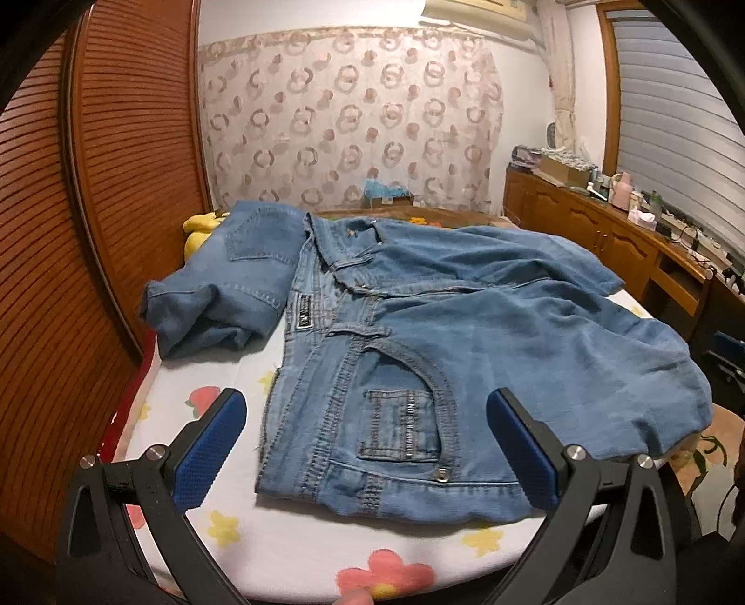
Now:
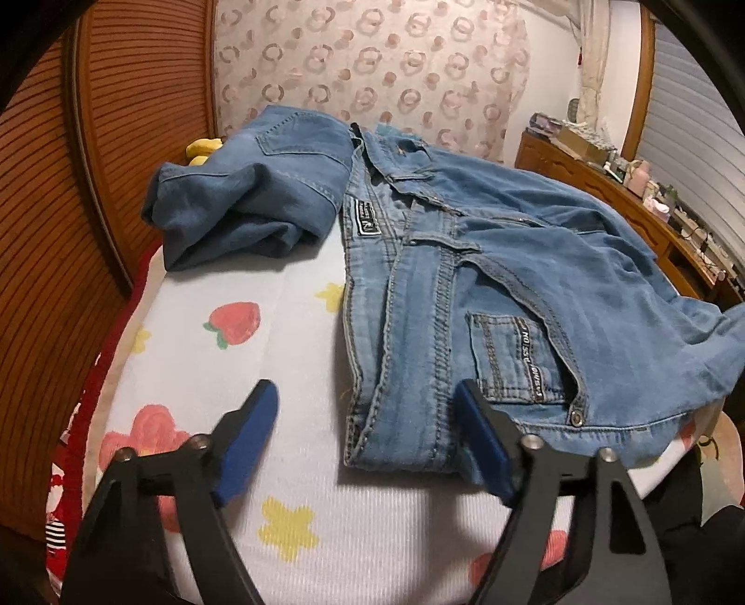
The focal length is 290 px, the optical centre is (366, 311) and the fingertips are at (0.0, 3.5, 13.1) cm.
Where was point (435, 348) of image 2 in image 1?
[324, 418]
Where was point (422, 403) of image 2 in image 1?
[302, 456]
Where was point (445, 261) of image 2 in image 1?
[353, 348]
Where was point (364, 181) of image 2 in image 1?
[312, 272]
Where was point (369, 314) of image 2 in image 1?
[283, 397]
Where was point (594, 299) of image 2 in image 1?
[515, 356]
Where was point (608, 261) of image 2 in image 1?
[536, 313]
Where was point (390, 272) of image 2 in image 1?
[306, 362]
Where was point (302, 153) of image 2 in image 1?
[255, 257]
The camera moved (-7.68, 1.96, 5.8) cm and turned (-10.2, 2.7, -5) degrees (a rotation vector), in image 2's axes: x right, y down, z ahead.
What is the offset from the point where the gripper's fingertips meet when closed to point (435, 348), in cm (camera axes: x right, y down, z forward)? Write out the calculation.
Match in image 1: (324, 418)
Lens distortion: small
Without the rotation = (324, 418) rotated by (10.2, -2.7, 5) degrees = (306, 359)
Disparity in x = 306 − 435 = -129 px
Pixels from centre = 306 − 366 = -60 px
Depth = (focal length × move right − pixels from centre × move ahead) / disparity = (290 × (-7.68) − (-60) × 5.8) / (-129) = (-2227.2 − (-348)) / (-129) = -1879.2 / (-129) = 14.6 cm
Right of the camera = (x − centre x) × depth / focal length = (435 − 366) × 14.6 / 290 = 3.5 cm
Down from the camera = (y − centre y) × depth / focal length = (348 − 311) × 14.6 / 290 = 1.9 cm
Offset = (right, down, depth) − fingertips = (3.5, 1.9, 14.6) − (0.0, 3.5, 13.1) = (3.5, -1.6, 1.5) cm
Would the fingertips close on that exact spot? no
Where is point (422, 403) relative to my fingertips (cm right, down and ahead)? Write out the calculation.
Match in image 1: (302, 456)
Lens distortion: too large to triangulate
Depth ≈ 11.2 cm
Right of the camera ≈ 2.3 cm
Down from the camera ≈ 3.8 cm
Offset = (right, down, depth) − fingertips = (2.3, 3.8, 11.2) − (0.0, 3.5, 13.1) = (2.3, 0.3, -1.9) cm
Would the fingertips close on that exact spot? maybe
